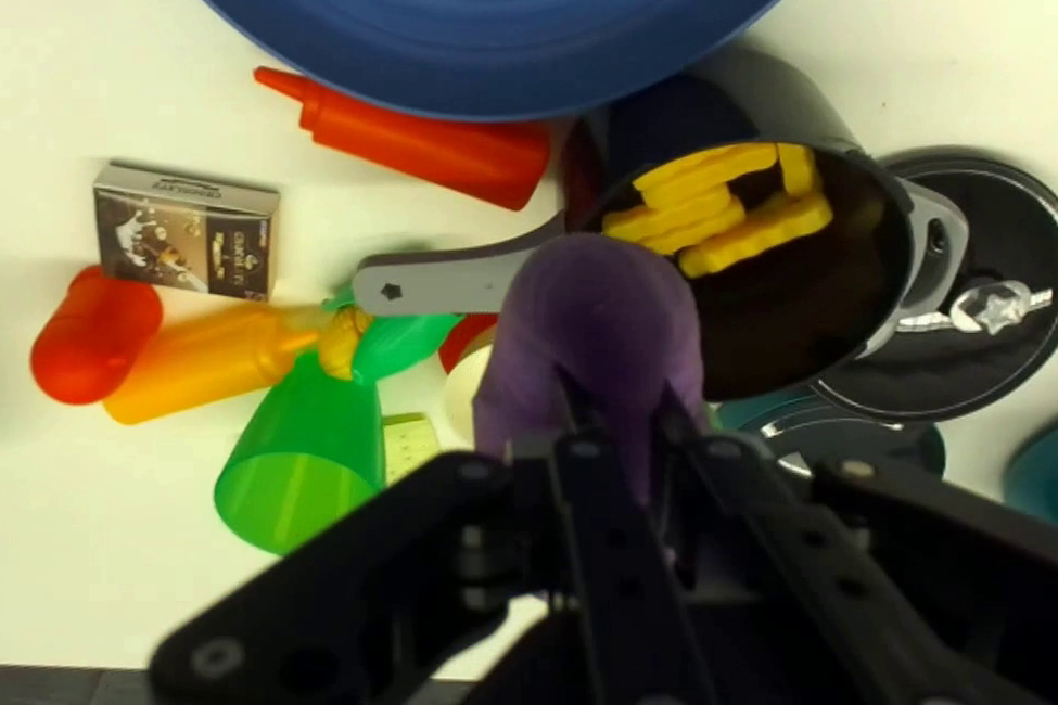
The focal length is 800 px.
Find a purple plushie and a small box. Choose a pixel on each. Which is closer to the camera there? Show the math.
Purple plushie: pixel (607, 304), depth: about 16.2 cm
Small box: pixel (189, 234), depth: about 33.9 cm
Compare the depths: 16.2 < 33.9
Closer: purple plushie
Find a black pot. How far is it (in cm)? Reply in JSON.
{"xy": [806, 325], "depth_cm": 31.4}
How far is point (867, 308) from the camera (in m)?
0.289
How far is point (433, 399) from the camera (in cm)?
41.0
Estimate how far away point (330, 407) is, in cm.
34.9
